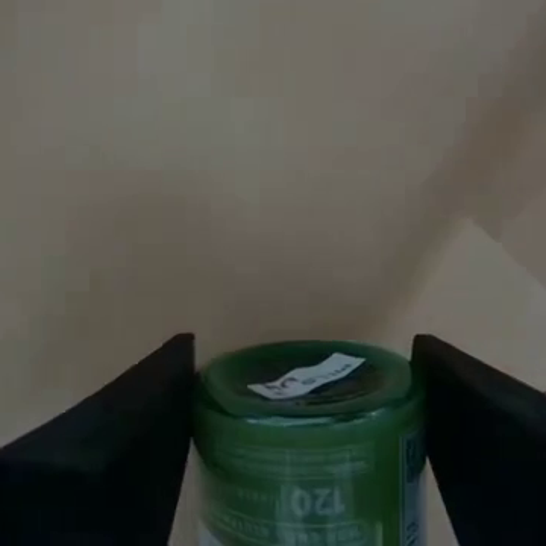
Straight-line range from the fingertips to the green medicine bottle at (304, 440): 32 millimeters.
